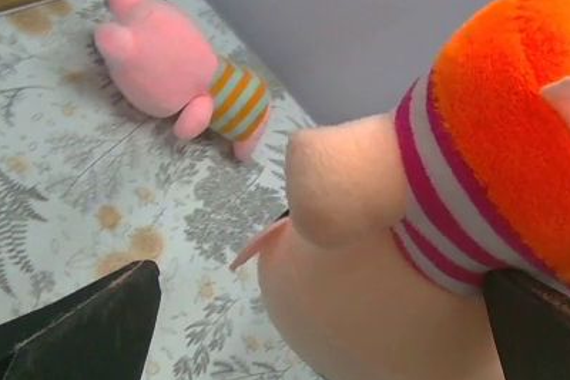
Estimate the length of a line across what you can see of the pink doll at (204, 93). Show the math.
Physical size ≈ 17.8 cm
Edge pixels: (108, 22), (259, 135)
Size in pixels = √((259 − 108)² + (135 − 22)²) = 189 px
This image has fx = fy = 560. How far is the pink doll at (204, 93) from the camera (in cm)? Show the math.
Distance from the camera = focal length × physical size / size in pixels = 560 × 17.8 / 189 = 52.7 cm
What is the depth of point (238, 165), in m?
0.609
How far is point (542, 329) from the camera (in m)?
0.111
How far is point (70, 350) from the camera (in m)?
0.099
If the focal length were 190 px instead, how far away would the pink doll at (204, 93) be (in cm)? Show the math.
Distance from the camera = focal length × physical size / size in pixels = 190 × 17.8 / 189 = 17.9 cm
